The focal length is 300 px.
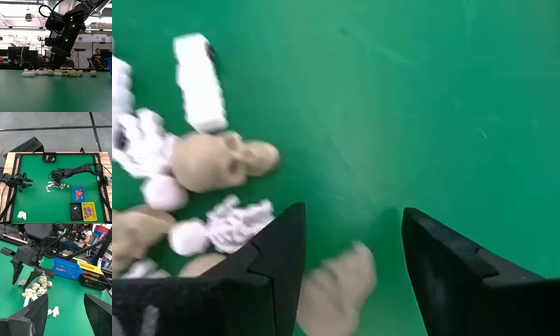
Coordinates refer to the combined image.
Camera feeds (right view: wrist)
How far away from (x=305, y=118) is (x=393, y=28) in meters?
0.053

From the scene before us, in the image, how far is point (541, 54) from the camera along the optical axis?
129 mm

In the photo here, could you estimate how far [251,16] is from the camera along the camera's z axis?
0.116m

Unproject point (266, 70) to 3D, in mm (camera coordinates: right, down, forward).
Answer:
(-26, -37, 113)

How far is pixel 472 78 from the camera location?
0.124 m

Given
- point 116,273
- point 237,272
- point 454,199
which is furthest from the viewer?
point 454,199

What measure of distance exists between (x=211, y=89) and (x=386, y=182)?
7.1 centimetres

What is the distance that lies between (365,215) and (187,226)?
6.0 centimetres

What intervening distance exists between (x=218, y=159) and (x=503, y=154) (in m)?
0.107

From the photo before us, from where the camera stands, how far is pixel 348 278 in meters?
0.106

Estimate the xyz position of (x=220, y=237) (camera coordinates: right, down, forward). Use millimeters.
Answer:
(-38, 23, 97)

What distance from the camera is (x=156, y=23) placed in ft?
0.363

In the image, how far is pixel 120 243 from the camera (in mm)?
88

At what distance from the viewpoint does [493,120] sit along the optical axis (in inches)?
4.83

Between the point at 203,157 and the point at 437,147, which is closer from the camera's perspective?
the point at 203,157

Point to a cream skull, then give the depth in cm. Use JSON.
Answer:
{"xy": [222, 160], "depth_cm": 9.5}

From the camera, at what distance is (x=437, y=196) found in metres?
0.115

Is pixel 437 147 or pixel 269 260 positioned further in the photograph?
pixel 437 147
